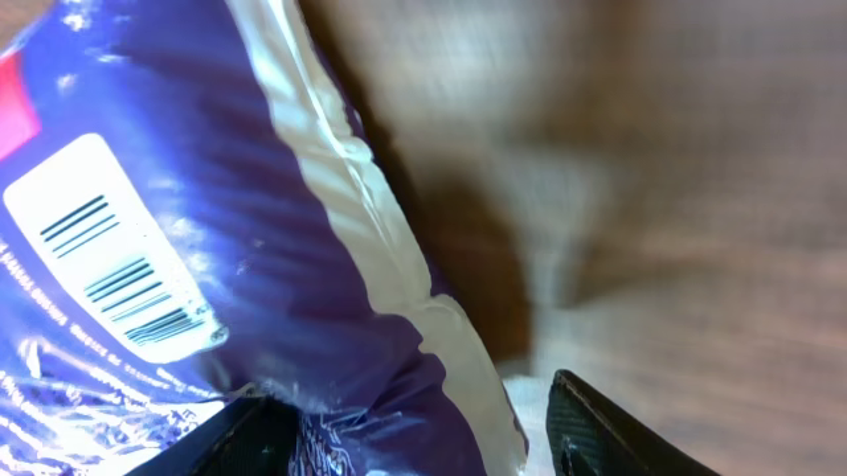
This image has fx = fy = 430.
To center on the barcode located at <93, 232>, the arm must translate left.
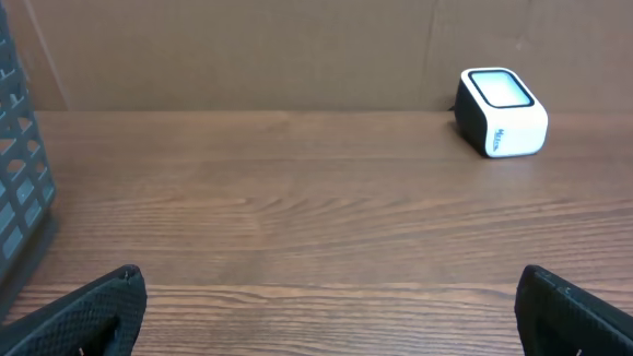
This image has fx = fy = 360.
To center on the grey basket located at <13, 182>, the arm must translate left.
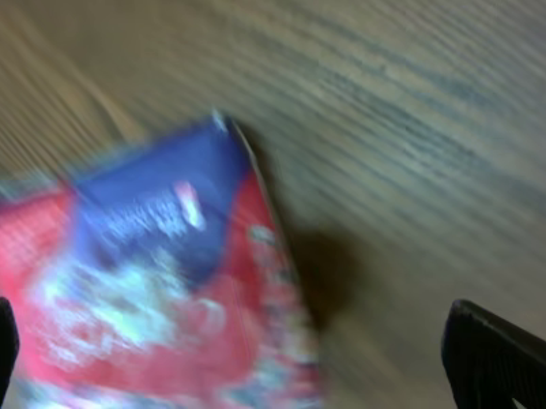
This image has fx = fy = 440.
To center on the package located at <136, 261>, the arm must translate left.
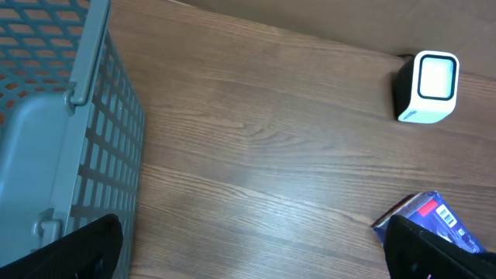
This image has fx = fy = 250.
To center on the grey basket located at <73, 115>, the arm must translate left.
